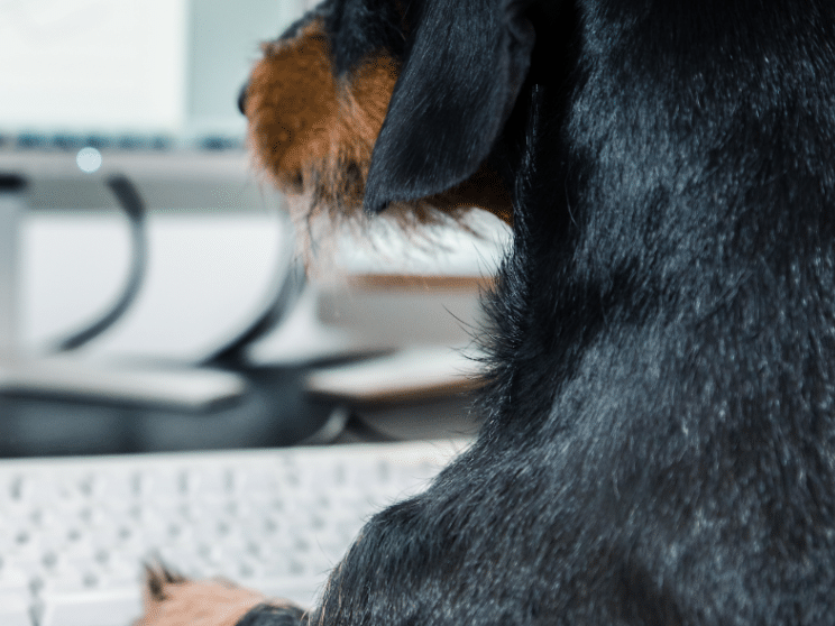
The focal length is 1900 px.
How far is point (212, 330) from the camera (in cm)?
116.5
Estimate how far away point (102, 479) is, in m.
0.78
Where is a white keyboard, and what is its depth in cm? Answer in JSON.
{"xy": [35, 552], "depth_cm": 71.7}
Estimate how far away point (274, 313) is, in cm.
114.3
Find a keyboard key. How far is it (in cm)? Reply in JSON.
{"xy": [85, 610], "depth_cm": 68.4}
